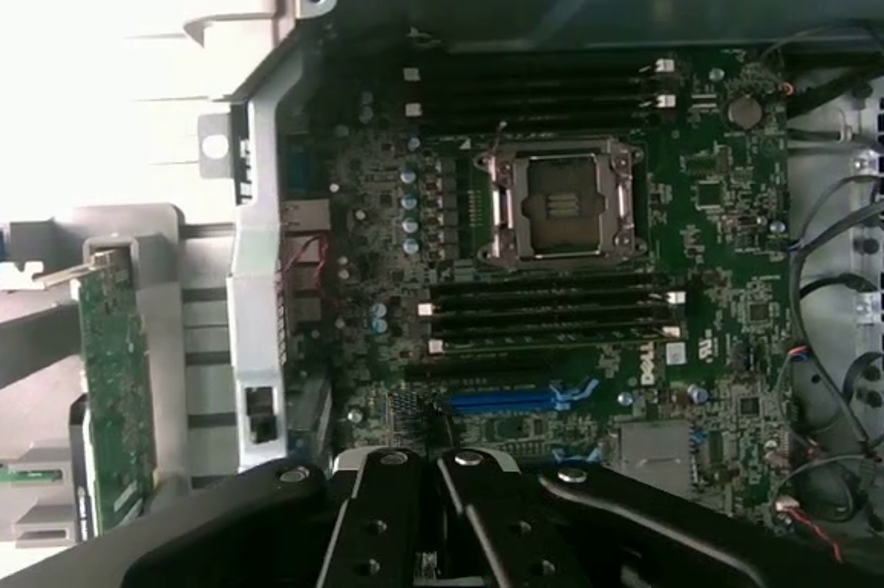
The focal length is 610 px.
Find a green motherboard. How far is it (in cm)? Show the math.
Location: (552, 285)
Edges: (314, 285), (786, 285)
Size in pixels = 786 - 314 = 472 px
Physical size: about 28.9 cm
Depth = focal length * physical size / size in pixels = 610 * 28.9 / 472 = 37.3 cm
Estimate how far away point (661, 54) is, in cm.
35.6
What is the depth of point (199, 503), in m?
0.091
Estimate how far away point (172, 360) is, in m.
0.374
